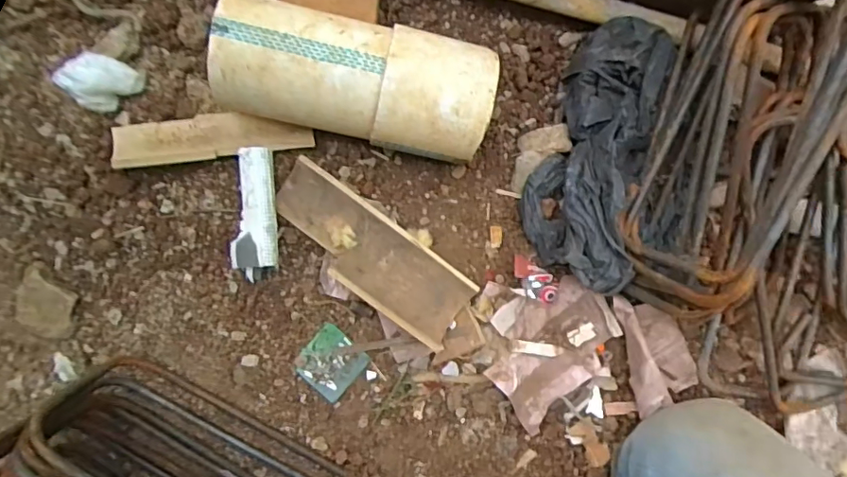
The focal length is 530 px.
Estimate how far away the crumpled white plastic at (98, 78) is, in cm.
43.1
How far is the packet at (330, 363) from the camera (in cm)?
46.3
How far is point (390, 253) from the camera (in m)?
0.445
